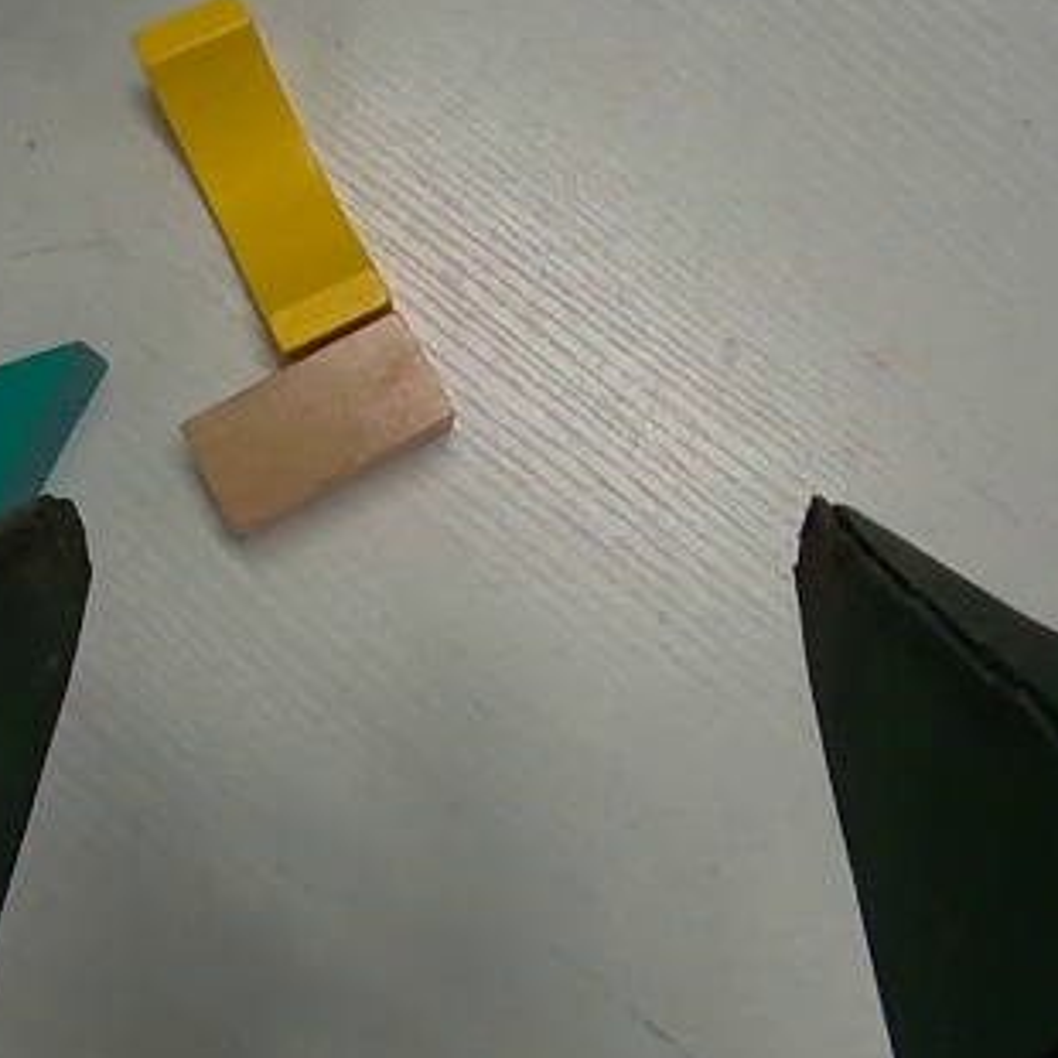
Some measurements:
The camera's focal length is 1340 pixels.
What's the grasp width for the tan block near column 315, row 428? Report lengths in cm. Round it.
About 3 cm, judging by the image.
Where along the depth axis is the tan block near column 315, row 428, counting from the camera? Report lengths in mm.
Its depth is about 266 mm.
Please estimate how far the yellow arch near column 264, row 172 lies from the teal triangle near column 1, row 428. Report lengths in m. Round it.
They're about 0.08 m apart.
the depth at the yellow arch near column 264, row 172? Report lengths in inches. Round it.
Depth: 11 in.
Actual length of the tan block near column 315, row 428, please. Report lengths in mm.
It's 50 mm long.
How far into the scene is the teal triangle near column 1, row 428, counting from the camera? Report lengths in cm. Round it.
About 26 cm.
